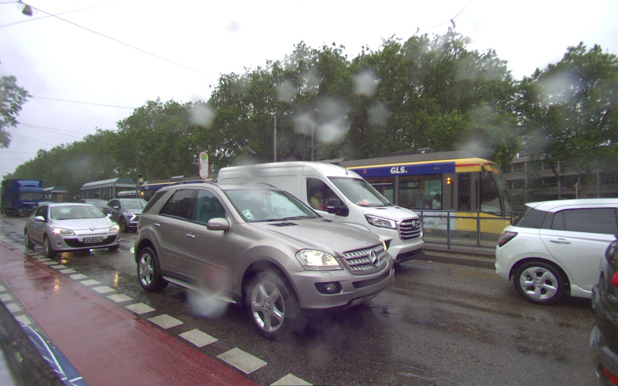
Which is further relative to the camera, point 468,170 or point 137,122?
point 137,122

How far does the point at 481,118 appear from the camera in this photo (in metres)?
30.1

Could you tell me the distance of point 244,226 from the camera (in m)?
3.81

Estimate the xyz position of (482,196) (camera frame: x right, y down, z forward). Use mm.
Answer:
(6897, 157, 12428)

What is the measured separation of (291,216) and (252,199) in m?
1.00

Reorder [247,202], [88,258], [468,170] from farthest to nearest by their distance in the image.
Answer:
[468,170]
[88,258]
[247,202]

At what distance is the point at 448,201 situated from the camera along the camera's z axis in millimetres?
11173

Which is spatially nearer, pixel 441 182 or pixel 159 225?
pixel 159 225

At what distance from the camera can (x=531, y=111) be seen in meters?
42.2

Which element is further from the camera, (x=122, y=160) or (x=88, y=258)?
(x=122, y=160)

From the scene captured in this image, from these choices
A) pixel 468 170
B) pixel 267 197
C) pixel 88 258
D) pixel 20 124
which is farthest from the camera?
pixel 20 124

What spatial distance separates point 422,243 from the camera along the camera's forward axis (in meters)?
6.64

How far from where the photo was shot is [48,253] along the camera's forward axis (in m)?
8.45

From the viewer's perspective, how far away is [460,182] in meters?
10.9

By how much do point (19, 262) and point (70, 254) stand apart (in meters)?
1.05

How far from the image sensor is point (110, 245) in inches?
361

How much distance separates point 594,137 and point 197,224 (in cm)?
5282

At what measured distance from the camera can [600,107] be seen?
120 ft

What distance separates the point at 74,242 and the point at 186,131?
5604 cm

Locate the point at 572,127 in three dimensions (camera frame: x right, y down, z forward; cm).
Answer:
(3235, -757, 3875)

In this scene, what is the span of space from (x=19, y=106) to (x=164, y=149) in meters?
20.5

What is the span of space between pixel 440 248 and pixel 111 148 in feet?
216

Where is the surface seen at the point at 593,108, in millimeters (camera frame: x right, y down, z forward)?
(33198, -9285, 36929)
